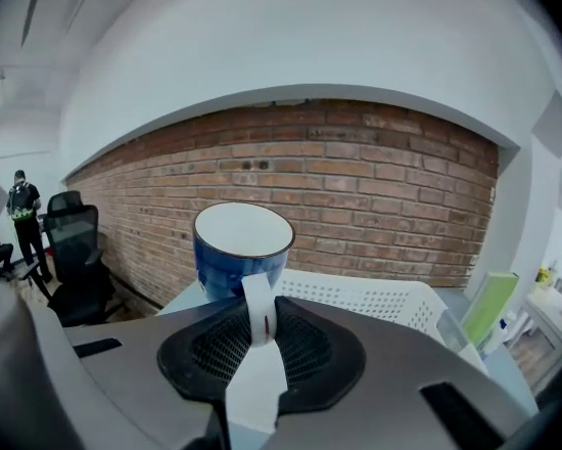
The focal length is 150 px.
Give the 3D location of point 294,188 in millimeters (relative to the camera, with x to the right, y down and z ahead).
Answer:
(53, -137, 579)

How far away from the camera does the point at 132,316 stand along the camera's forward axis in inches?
39.25

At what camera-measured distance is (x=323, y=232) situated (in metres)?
0.601

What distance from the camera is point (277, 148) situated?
54.5 centimetres

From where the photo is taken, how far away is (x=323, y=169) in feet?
1.753

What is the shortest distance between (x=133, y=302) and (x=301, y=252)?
1.835 meters

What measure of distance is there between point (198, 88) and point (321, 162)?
0.513m

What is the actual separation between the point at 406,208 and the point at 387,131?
0.930 ft

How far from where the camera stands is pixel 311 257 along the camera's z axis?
64.2cm

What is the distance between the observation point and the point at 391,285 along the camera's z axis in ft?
0.905

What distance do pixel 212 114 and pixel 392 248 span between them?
3.072ft

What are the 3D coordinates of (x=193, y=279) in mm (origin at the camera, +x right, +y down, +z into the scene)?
(-544, 351, 859)

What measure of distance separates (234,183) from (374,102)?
24.44 inches

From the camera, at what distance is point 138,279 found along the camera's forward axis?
3.624 ft

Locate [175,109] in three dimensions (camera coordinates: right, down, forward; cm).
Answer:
(-39.0, -43.7, 42.2)

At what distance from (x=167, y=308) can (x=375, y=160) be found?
2.857ft

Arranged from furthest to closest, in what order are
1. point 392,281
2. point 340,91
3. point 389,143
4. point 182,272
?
point 182,272 > point 389,143 > point 340,91 > point 392,281

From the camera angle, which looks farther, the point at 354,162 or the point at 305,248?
the point at 305,248

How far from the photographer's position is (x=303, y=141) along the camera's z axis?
519mm

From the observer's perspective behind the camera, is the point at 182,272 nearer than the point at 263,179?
No

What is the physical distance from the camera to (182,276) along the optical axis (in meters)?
0.882

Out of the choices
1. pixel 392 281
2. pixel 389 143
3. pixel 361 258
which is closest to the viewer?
pixel 392 281

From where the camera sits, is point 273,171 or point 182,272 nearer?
point 273,171
